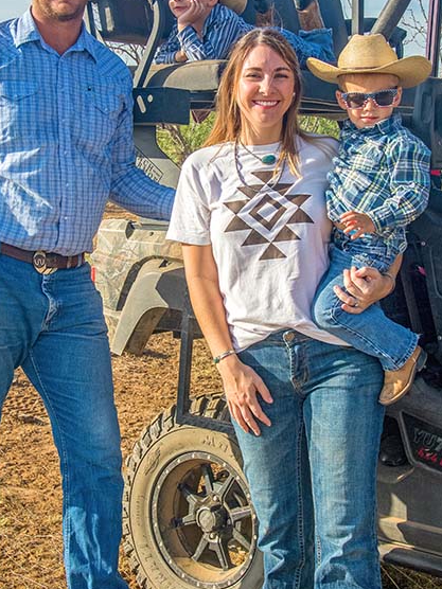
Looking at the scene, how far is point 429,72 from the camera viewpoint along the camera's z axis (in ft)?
9.95

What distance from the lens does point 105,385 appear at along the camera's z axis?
11.1 ft

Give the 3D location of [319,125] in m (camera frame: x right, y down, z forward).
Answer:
(1.04, -1.78, 10.85)

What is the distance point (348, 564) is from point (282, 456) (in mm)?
343

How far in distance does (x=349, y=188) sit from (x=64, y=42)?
1.16 meters

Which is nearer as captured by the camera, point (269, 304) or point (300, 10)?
point (269, 304)

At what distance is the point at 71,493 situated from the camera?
11.2ft

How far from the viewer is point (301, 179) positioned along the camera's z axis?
2.85 m

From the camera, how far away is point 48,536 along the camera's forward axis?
4415 millimetres

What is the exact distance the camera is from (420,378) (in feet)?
10.8

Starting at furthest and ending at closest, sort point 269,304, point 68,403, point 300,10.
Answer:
point 300,10 > point 68,403 > point 269,304

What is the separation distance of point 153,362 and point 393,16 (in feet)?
13.6

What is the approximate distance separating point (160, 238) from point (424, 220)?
98 centimetres

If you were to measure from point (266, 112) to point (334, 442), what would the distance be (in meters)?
0.92

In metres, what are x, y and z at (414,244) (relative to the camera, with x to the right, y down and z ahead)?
(0.61, -0.16, 3.26)

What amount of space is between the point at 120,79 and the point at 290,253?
101 centimetres

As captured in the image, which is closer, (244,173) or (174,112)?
(244,173)

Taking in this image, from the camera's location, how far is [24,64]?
3.25 metres

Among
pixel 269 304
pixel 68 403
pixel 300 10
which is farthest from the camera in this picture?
pixel 300 10

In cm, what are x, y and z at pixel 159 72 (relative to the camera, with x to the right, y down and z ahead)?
(-22, -79, 366)

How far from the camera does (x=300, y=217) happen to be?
281 centimetres

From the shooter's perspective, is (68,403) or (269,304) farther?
(68,403)

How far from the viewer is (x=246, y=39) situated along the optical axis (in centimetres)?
293
